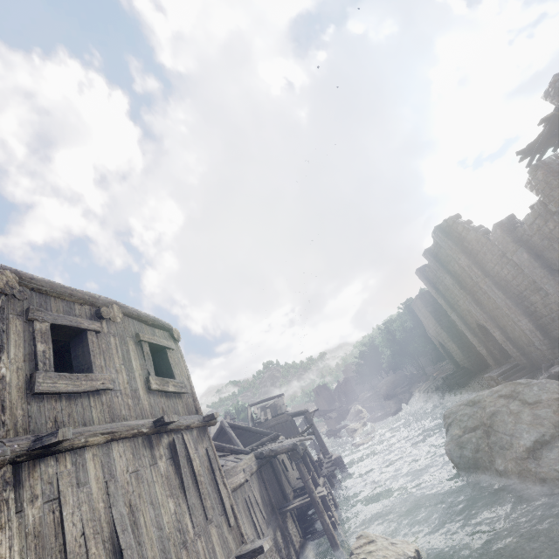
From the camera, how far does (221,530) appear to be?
223 inches

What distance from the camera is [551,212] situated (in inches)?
553

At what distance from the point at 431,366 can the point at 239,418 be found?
49.2 meters

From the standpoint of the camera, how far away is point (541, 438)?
10.9 m

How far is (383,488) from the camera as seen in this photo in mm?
19312

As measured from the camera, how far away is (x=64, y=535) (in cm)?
324

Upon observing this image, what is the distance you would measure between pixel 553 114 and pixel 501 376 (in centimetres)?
1916

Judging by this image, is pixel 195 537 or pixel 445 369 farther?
pixel 445 369

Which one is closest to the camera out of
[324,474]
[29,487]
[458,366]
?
[29,487]

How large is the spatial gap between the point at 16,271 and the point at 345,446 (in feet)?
149

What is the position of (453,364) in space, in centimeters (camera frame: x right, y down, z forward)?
(2303, 1125, 3694)

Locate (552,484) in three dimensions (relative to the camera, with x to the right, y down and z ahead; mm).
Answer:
(9651, 7242, 9883)

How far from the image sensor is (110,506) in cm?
390

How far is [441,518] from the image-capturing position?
41.2 ft

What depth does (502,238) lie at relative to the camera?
1752 cm

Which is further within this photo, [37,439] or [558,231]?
[558,231]

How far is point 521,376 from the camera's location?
859 inches

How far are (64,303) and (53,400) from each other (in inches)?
76.2

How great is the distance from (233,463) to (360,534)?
6055mm

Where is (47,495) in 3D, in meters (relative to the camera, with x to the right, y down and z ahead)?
(-2.77, 2.58, 3.33)

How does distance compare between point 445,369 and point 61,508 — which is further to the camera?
point 445,369

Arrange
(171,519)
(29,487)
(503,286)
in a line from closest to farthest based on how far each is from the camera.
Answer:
(29,487)
(171,519)
(503,286)

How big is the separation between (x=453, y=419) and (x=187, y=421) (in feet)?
53.1
